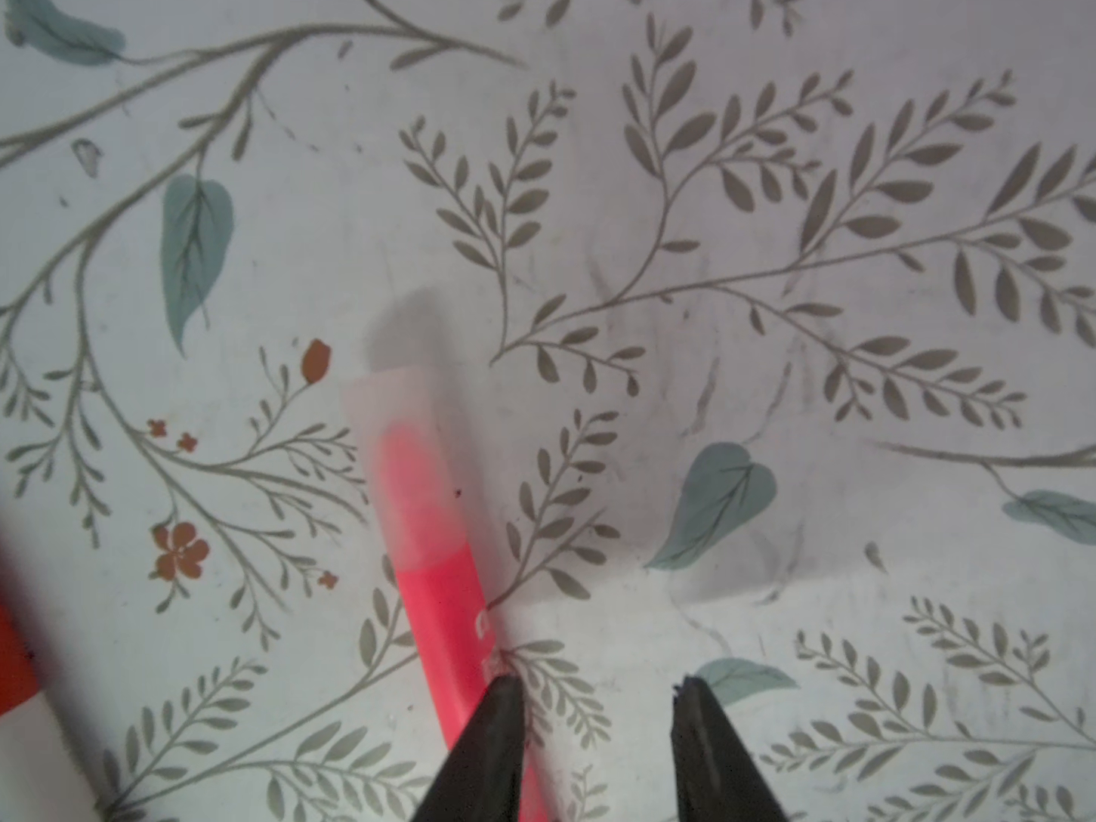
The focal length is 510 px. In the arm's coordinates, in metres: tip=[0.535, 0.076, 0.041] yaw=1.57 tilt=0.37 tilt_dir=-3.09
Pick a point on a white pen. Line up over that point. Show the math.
White pen: pixel (29, 768)
Where the gripper would land: (595, 648)
Gap right in the image ≈ -0.114 m
Gap up in the image ≈ -0.016 m
Image right, in the arm's axes = (cos(yaw), sin(yaw)) = (cos(1.57), sin(1.57)) = (0.001, 1.000)
Image up, in the arm's axes = (-sin(yaw), cos(yaw)) = (-1.000, 0.001)
Move = gap right × image right + gap up × image up = -0.114 × (0.001, 1.000) + (-0.016) × (-1.000, 0.001) = (0.016, -0.114) m
New position = tip + move = (0.535, 0.076) + (0.016, -0.114) = (0.551, -0.038) m
Distance to move = √(0.016² + (-0.114)²) = 0.115 m
Lined up before moving (within 0.02 m)? 0.115 ≥ 0.02, so no
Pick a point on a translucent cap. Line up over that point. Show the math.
Translucent cap: pixel (401, 415)
Where the gripper would land: (595, 648)
Gap right in the image ≈ -0.041 m
Gap up in the image ≈ 0.049 m
Image right, in the arm's axes = (cos(yaw), sin(yaw)) = (cos(1.57), sin(1.57)) = (0.001, 1.000)
Image up, in the arm's axes = (-sin(yaw), cos(yaw)) = (-1.000, 0.001)
Move = gap right × image right + gap up × image up = -0.041 × (0.001, 1.000) + 0.049 × (-1.000, 0.001) = (-0.049, -0.041) m
New position = tip + move = (0.535, 0.076) + (-0.049, -0.041) = (0.486, 0.035) m
Distance to move = √((-0.049)² + (-0.041)²) = 0.064 m
Lined up before moving (within 0.02 m)? 0.064 ≥ 0.02, so no
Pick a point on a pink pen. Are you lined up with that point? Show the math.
Pink pen: pixel (433, 574)
Where the gripper would land: (595, 648)
Gap right in the image ≈ -0.034 m
Gap up in the image ≈ 0.018 m
Image right, in the arm's axes = (cos(yaw), sin(yaw)) = (cos(1.57), sin(1.57)) = (0.001, 1.000)
Image up, in the arm's axes = (-sin(yaw), cos(yaw)) = (-1.000, 0.001)
Move = gap right × image right + gap up × image up = -0.034 × (0.001, 1.000) + 0.018 × (-1.000, 0.001) = (-0.018, -0.034) m
New position = tip + move = (0.535, 0.076) + (-0.018, -0.034) = (0.517, 0.042) m
Distance to move = √((-0.018)² + (-0.034)²) = 0.038 m
Lined up (within 0.02 m)? 0.038 ≥ 0.02, so no
